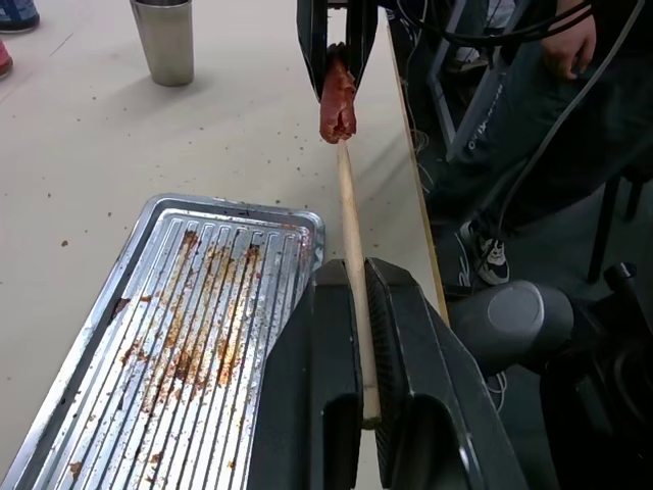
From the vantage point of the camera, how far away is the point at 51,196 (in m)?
0.31

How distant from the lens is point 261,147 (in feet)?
1.25

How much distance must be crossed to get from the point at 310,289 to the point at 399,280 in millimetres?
18

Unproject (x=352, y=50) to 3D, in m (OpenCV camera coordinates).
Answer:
(0.013, -0.095, 0.194)

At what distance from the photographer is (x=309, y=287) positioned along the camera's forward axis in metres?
0.08

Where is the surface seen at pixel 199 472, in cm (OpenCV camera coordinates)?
(-6.3, 11.4, 20.1)

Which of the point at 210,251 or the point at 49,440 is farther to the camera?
the point at 210,251

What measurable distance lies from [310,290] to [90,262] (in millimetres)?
254

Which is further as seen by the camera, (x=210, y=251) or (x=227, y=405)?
(x=210, y=251)

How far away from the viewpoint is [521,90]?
874mm

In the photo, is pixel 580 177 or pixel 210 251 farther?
pixel 580 177

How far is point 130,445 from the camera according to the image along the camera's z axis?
20.4 cm

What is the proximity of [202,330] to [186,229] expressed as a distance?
8.8 cm

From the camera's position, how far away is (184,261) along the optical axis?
11.11 inches

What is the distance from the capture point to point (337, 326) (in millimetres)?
69

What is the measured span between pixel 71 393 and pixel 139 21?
34.4 centimetres

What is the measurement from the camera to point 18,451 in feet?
0.63
